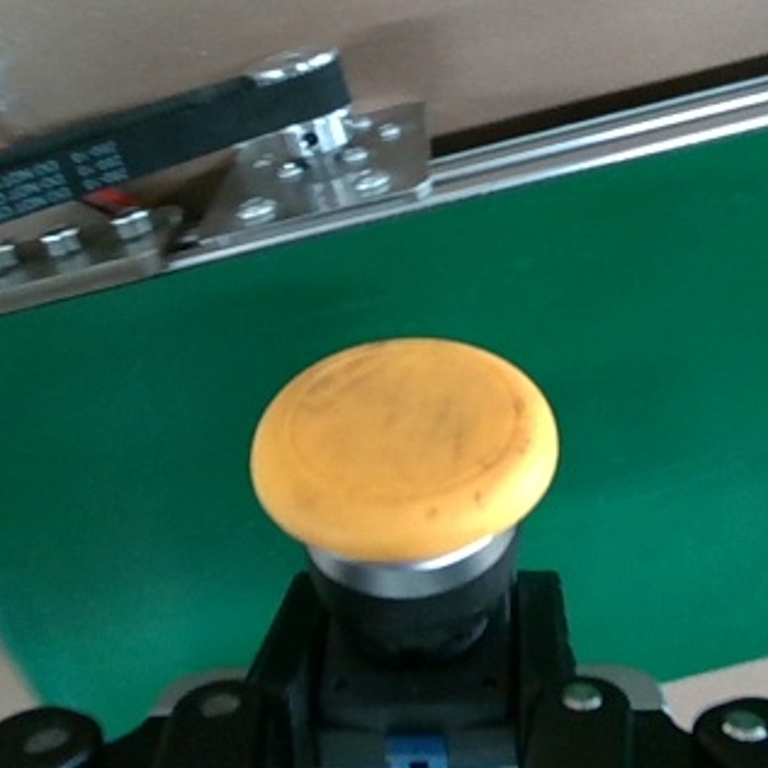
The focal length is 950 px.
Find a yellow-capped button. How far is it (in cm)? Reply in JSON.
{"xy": [411, 448], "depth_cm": 11.7}
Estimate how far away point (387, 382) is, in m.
0.127
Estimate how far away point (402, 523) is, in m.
0.109
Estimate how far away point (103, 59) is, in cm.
23.5
